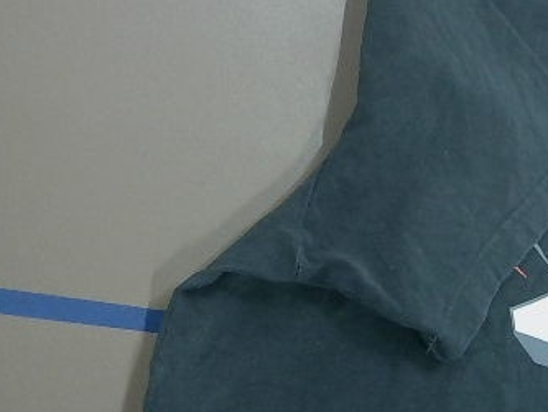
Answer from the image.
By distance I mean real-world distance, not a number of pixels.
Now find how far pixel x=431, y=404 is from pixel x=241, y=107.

177 mm

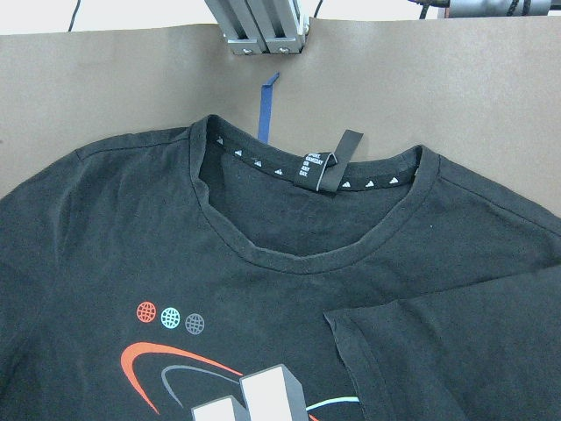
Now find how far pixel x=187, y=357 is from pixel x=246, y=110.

221 mm

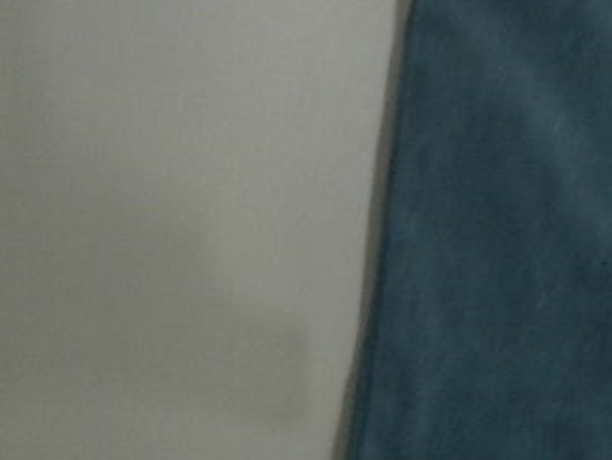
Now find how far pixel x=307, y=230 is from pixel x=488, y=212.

46 mm

